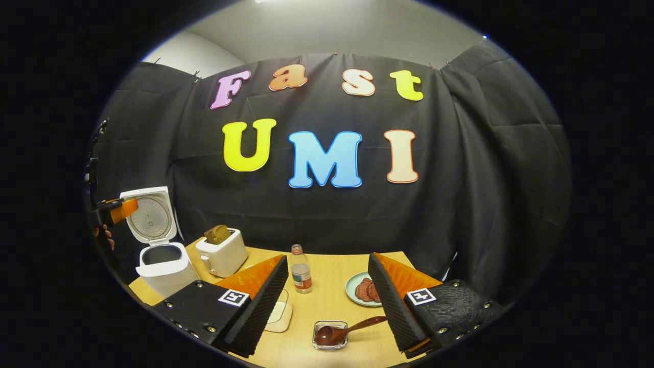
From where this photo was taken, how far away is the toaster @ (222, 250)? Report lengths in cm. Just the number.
45.8
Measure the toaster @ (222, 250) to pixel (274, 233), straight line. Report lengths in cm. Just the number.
35.8
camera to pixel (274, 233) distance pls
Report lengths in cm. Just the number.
80.2
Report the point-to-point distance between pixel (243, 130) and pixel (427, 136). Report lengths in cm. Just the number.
101.1
